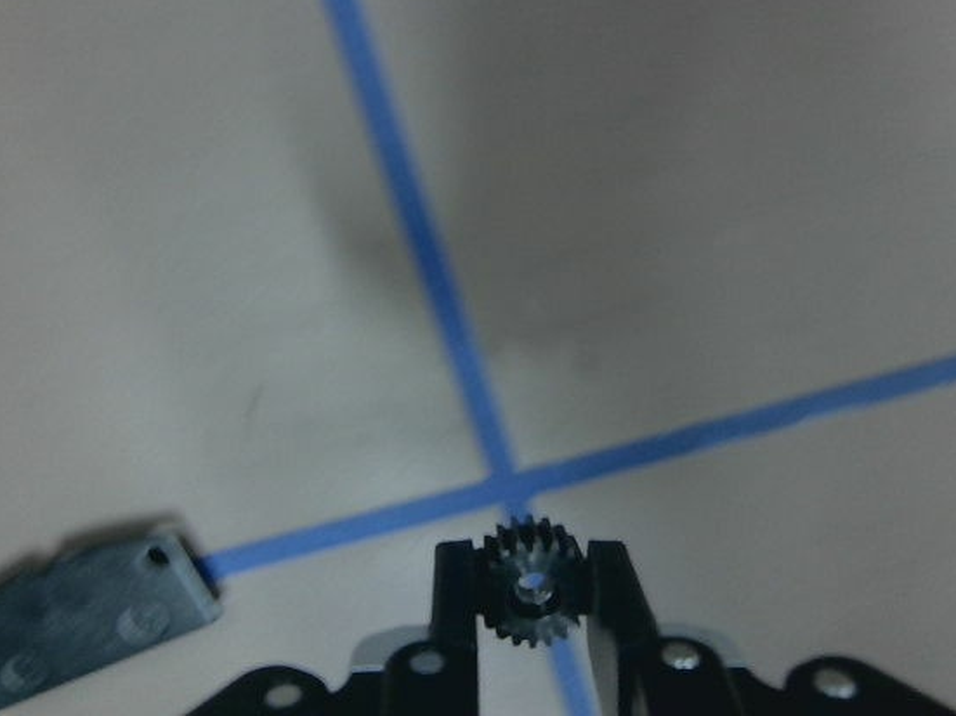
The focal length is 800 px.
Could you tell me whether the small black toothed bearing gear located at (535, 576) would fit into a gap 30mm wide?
Yep

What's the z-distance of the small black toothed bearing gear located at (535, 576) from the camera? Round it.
15cm

